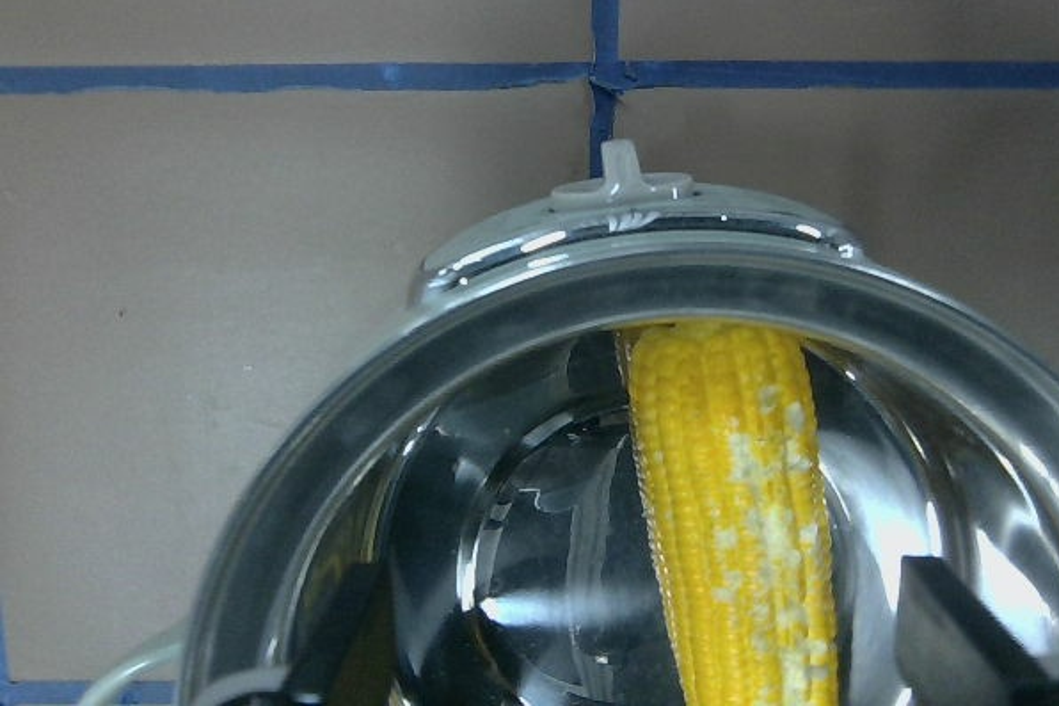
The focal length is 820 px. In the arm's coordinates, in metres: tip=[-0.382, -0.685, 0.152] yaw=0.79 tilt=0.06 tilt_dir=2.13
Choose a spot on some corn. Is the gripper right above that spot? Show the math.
Corn: pixel (724, 425)
Spot straight below the gripper: (609, 437)
Gap right in the picture ≈ 0.028 m
Gap up in the picture ≈ 0.015 m
Picture right, in the arm's axes = (cos(yaw), sin(yaw)) = (cos(0.79), sin(0.79)) = (0.704, 0.710)
Picture up, in the arm's axes = (-sin(yaw), cos(yaw)) = (-0.710, 0.704)
Move = gap right · picture right + gap up · picture up = 0.028 · (0.704, 0.710) + 0.015 · (-0.710, 0.704) = (0.009, 0.030) m
New position = tip + move = (-0.382, -0.685) + (0.009, 0.030) = (-0.373, -0.655) m
Distance to move = √(0.009² + 0.030²) = 0.031 m
Lined up (within 0.02 m)? 0.031 ≥ 0.02, so no
